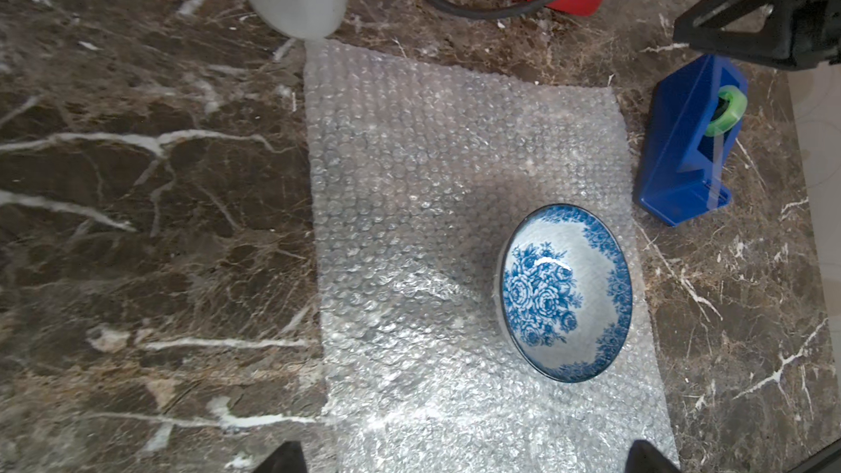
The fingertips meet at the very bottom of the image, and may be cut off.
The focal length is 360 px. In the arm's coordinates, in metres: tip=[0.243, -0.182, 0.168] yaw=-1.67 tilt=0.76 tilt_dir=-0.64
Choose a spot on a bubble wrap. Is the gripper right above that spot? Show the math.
Bubble wrap: pixel (484, 453)
Where the gripper would land: (360, 380)
Error right in the image ~ 0.094 m
Error up in the image ~ -0.056 m
Image right, in the arm's axes = (cos(yaw), sin(yaw)) = (cos(-1.67), sin(-1.67)) = (-0.099, -0.995)
Image up, in the arm's axes = (-sin(yaw), cos(yaw)) = (0.995, -0.099)
Move = error right * image right + error up * image up = 0.094 * (-0.099, -0.995) + (-0.056) * (0.995, -0.099) = (-0.065, -0.088) m
Goal = tip + move = (0.243, -0.182) + (-0.065, -0.088) = (0.178, -0.270) m
Distance to move = sqrt((-0.065)**2 + (-0.088)**2) = 0.109 m
Lined up (within 0.02 m)? 0.109 >= 0.02, so no
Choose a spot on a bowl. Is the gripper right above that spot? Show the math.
Bowl: pixel (564, 290)
Where the gripper would land: (360, 380)
Error right in the image ~ 0.161 m
Error up in the image ~ 0.059 m
Image right, in the arm's axes = (cos(yaw), sin(yaw)) = (cos(-1.67), sin(-1.67)) = (-0.099, -0.995)
Image up, in the arm's axes = (-sin(yaw), cos(yaw)) = (0.995, -0.099)
Move = error right * image right + error up * image up = 0.161 * (-0.099, -0.995) + 0.059 * (0.995, -0.099) = (0.043, -0.166) m
Goal = tip + move = (0.243, -0.182) + (0.043, -0.166) = (0.286, -0.348) m
Distance to move = sqrt(0.043**2 + (-0.166)**2) = 0.171 m
Lined up (within 0.02 m)? 0.171 >= 0.02, so no
